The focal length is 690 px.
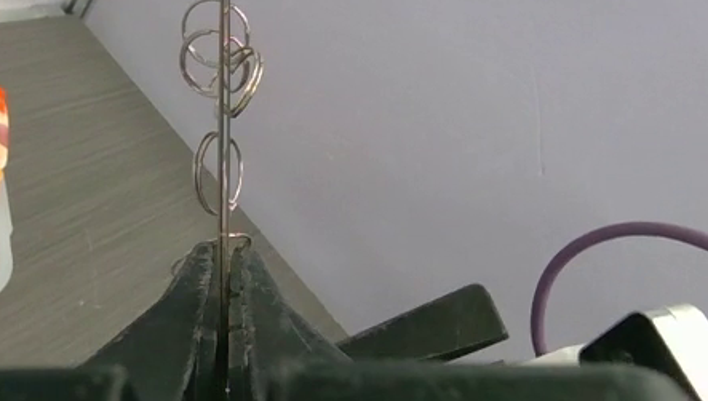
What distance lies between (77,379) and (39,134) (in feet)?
2.582

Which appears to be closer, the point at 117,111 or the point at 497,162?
the point at 497,162

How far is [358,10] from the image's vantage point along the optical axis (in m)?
0.791

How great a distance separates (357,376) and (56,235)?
2.317 ft

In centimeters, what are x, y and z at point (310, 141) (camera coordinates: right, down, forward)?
(-5.6, -7.3, 86.0)

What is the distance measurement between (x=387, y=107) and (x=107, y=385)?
786 mm

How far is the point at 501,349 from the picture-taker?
2.762 feet

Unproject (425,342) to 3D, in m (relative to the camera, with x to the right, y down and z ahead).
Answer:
(0.025, 0.052, 0.262)

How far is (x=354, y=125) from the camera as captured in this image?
2.733 ft

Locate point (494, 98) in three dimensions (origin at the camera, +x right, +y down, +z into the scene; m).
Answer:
(0.144, -0.109, 0.762)

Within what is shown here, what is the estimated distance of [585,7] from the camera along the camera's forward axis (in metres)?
0.704

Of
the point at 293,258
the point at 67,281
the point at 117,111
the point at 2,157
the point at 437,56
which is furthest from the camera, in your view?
the point at 293,258

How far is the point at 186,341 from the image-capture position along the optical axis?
88mm

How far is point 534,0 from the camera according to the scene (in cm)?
71.9

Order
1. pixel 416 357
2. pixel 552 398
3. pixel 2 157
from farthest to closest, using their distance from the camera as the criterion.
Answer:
1. pixel 2 157
2. pixel 416 357
3. pixel 552 398

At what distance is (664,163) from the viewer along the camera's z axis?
2.354 ft

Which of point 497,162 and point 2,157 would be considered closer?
point 2,157

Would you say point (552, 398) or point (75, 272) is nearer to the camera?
point (552, 398)

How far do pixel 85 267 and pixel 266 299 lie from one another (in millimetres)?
624

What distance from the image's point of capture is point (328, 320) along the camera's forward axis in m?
0.887

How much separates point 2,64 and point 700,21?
28.68 inches

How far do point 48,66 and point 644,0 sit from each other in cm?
66.0

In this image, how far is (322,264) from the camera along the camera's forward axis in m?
0.904
